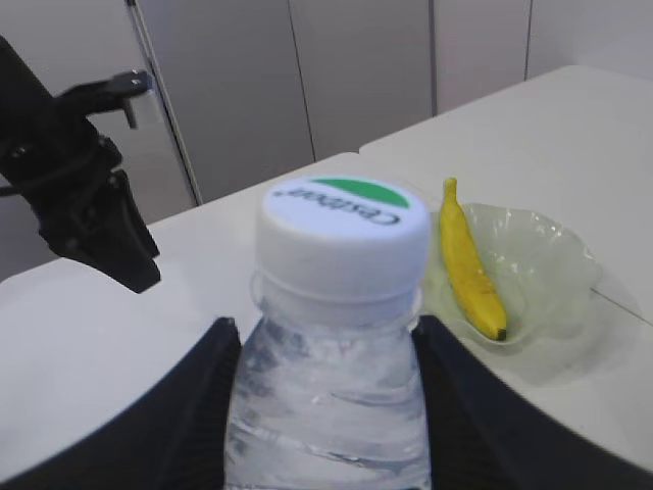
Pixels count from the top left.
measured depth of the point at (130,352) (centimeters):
57.9
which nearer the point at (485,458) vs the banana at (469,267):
point at (485,458)
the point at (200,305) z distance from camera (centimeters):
62.8
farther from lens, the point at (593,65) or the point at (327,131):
point at (327,131)
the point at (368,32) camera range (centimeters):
156.8
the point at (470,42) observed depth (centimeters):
146.9
